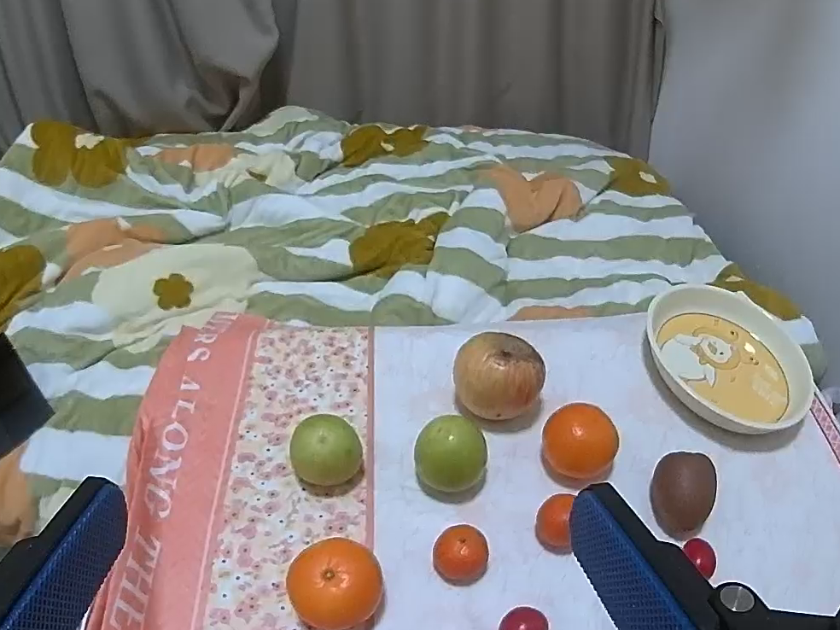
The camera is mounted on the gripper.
**If the wrist camera were rolled a full turn about its viewing axis before the shot, which side of the green fruit at (451, 445) would the kiwi appear on, right or left?
A: right
B: left**
A

**Horizontally in the camera view, the space between the kiwi and the green fruit at (451, 445) lies on which side of the green fruit at (451, 445), right or left?
A: right
B: left**
A

